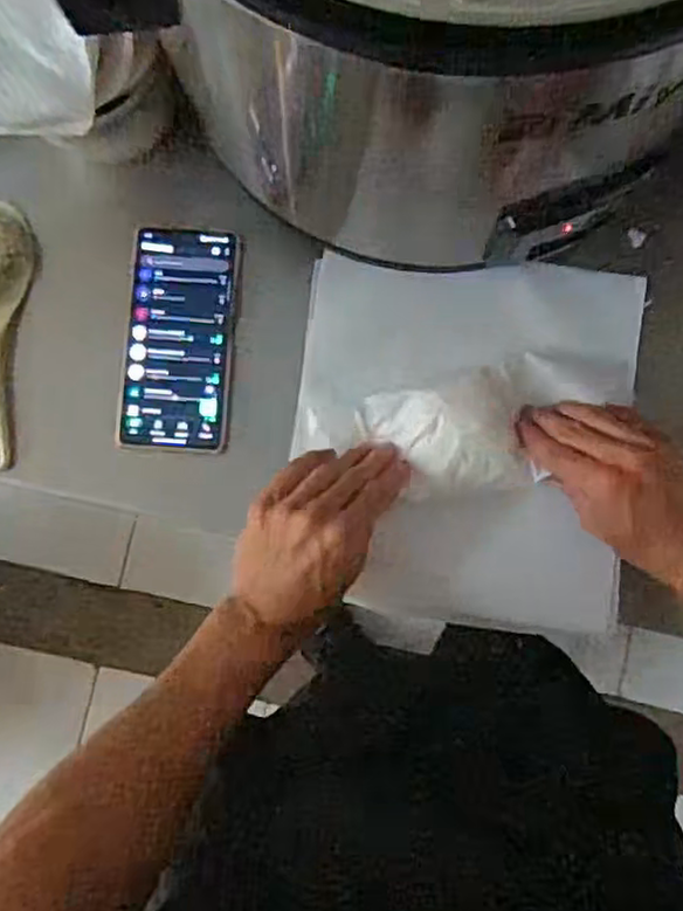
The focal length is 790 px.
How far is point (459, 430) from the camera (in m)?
0.546
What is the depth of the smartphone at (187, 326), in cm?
58.2
